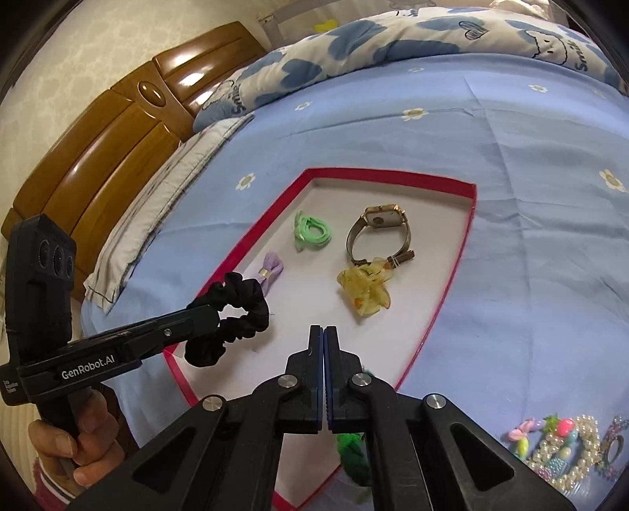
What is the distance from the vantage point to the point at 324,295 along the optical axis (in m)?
0.205

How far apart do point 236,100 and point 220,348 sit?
89.5 cm

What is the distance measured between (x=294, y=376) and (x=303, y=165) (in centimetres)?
33.7

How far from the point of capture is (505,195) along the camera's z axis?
0.572ft

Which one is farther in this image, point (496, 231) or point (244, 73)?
point (244, 73)

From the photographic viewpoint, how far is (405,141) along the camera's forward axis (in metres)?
0.279

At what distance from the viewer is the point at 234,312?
22.2cm

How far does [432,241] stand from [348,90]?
0.515 metres

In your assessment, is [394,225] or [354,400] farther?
[394,225]

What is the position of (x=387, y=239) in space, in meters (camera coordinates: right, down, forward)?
(0.061, -0.027, 0.210)

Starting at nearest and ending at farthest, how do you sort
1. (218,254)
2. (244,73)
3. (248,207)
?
(218,254) → (248,207) → (244,73)

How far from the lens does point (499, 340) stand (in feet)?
0.405

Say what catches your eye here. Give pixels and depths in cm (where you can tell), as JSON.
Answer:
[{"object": "bed", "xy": [511, 157], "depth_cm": 18.8}, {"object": "wooden headboard", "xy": [117, 137]}]

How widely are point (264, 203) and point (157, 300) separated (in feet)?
0.753

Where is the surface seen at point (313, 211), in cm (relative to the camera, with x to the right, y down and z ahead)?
(-0.7, -6.9, 27.7)

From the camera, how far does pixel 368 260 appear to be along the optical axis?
8.11 inches

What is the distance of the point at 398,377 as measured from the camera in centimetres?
14.1

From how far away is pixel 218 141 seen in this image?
629mm
